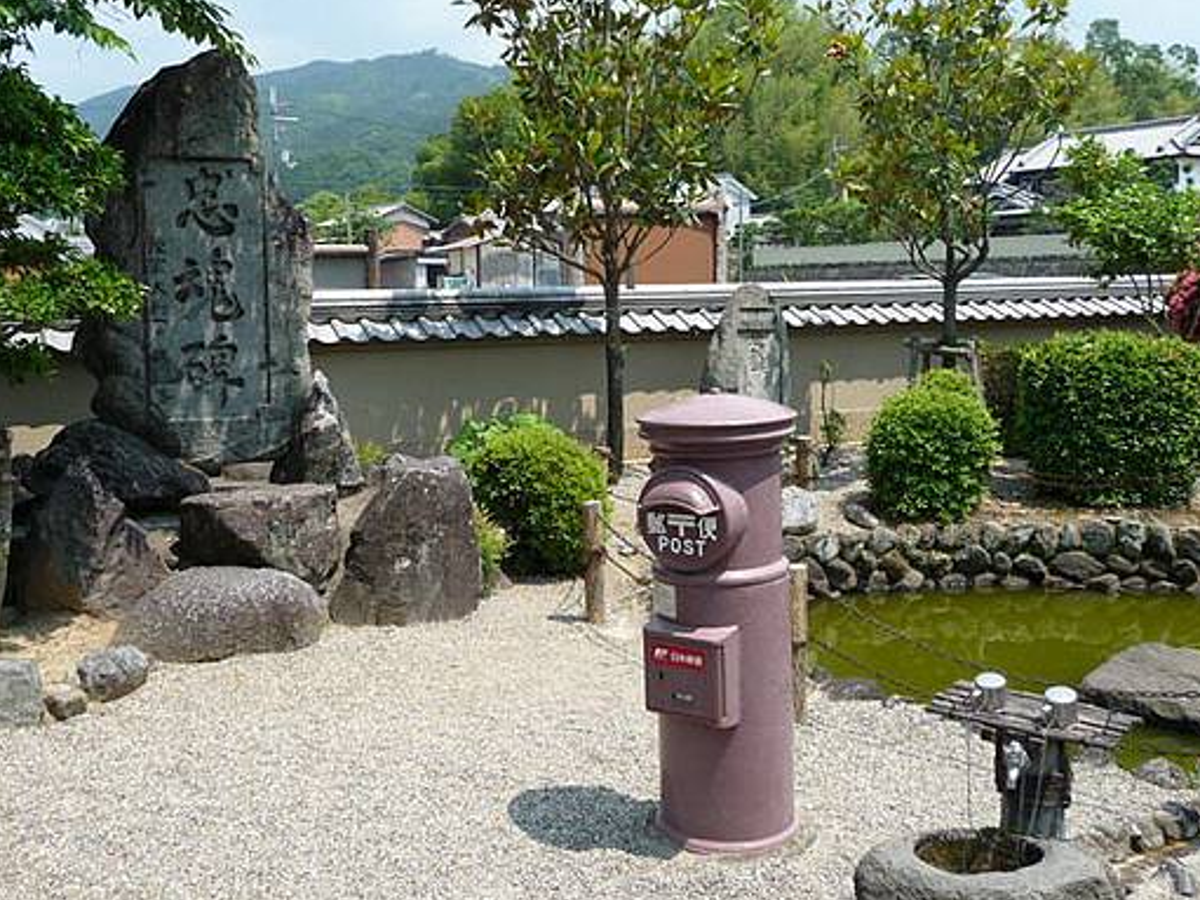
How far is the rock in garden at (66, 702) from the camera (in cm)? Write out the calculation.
Edges: (43, 702), (90, 702)
Actual size ≈ 23.5 cm
Size in pixels = 90 − 43 = 47 px
Focal length ≈ 1280 px
Distance from the camera = focal length × actual size ÷ size in pixels = 1280 × 23.5 ÷ 47 = 640.0 cm
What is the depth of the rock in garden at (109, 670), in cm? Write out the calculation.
Edges: (75, 669), (151, 669)
Actual size ≈ 40.2 cm
Size in pixels = 151 − 75 = 76 px
Distance from the camera = focal length × actual size ÷ size in pixels = 1280 × 40.2 ÷ 76 = 677.1 cm
